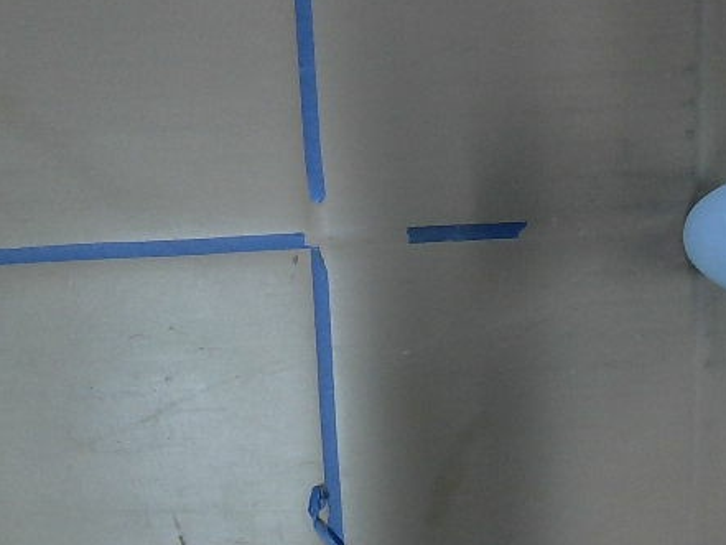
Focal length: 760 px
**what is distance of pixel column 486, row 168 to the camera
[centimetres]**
About 47.1 centimetres from the camera.

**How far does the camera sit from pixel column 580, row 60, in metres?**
0.464 metres.

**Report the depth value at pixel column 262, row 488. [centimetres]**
I'd estimate 49.2 centimetres.

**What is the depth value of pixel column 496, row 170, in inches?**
Somewhere near 18.5 inches.

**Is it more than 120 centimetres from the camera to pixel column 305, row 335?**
no

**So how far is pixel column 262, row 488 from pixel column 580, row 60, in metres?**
Straight line: 0.334 metres.

